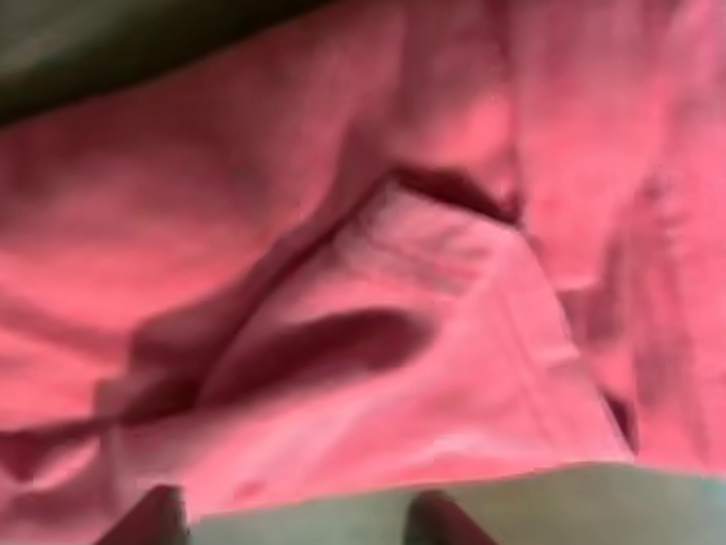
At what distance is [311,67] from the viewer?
112 mm

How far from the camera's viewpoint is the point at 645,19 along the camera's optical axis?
10.0 centimetres

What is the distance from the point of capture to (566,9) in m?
0.100

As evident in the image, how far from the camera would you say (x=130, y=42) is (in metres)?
0.122

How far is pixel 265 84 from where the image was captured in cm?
11.5

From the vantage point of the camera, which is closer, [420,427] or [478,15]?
[478,15]

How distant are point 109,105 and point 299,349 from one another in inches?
2.45

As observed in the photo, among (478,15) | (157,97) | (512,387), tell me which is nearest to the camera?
(478,15)

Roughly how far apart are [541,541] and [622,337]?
0.370 feet

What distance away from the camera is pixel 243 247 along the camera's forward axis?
0.133 m

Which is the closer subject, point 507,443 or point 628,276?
point 628,276

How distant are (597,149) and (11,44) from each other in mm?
109

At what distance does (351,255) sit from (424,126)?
0.028 m

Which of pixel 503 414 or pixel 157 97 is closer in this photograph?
pixel 157 97

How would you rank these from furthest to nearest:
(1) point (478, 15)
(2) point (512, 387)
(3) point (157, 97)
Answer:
(2) point (512, 387), (3) point (157, 97), (1) point (478, 15)

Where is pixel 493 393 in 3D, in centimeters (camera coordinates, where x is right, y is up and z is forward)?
(2.7, -2.6, 14.8)

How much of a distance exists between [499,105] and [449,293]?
37mm

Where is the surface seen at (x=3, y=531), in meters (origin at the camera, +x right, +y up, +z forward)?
(-0.119, -0.086, 0.212)

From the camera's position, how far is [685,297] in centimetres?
13.9

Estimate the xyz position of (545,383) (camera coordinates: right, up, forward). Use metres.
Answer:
(0.038, -0.023, 0.147)

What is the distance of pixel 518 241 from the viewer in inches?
4.86

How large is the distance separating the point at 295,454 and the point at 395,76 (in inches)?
3.69

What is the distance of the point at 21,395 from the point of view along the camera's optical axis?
0.176 meters
